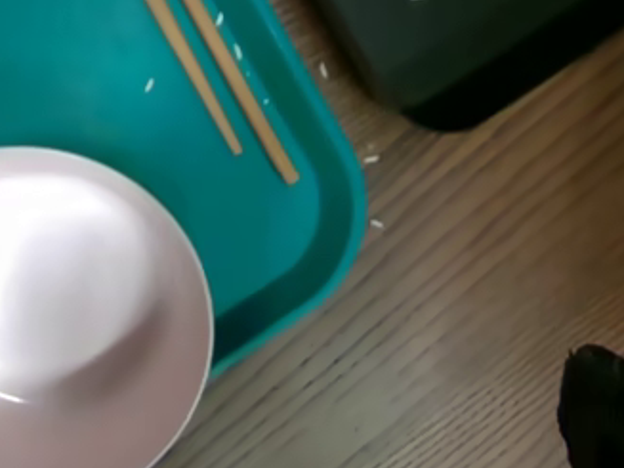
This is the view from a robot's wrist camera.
Straight-line range from the fingertips to the pinkish bowl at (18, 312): 17 cm.
